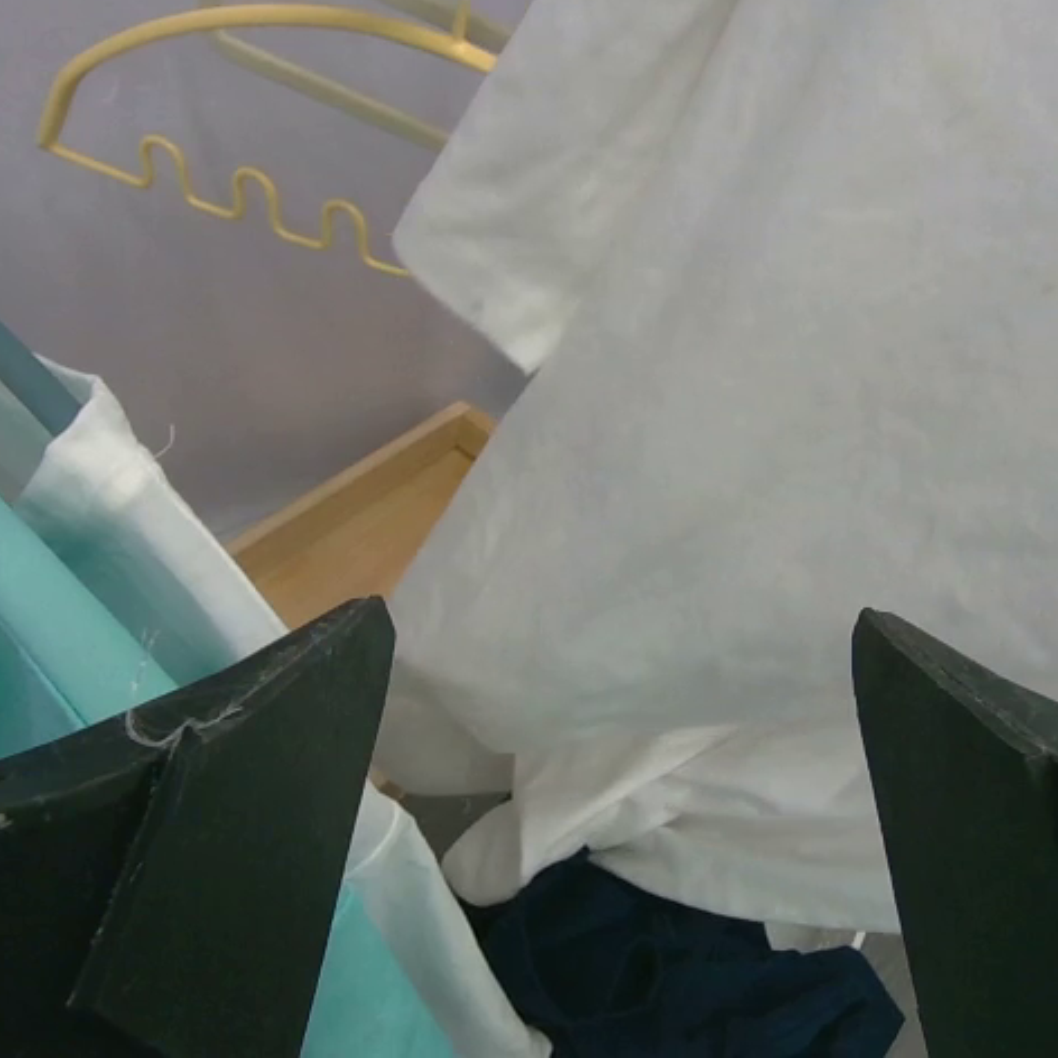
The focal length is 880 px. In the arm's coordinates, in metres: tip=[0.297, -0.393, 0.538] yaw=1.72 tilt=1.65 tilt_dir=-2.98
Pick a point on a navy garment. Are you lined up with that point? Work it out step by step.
Navy garment: pixel (628, 973)
Going straight down, the gripper lands at: (470, 1019)
Error right in the picture ~ 0.080 m
Error up in the picture ~ 0.045 m
Picture right, in the arm's axes = (cos(yaw), sin(yaw)) = (cos(1.72), sin(1.72)) = (-0.149, 0.989)
Picture up, in the arm's axes = (-sin(yaw), cos(yaw)) = (-0.989, -0.149)
Move = error right * picture right + error up * picture up = 0.080 * (-0.149, 0.989) + 0.045 * (-0.989, -0.149) = (-0.056, 0.072) m
New position = tip + move = (0.297, -0.393) + (-0.056, 0.072) = (0.241, -0.321) m
Length of the move = sqrt((-0.056)**2 + 0.072**2) = 0.091 m
Lined up (within 0.02 m)? 0.091 >= 0.02, so no
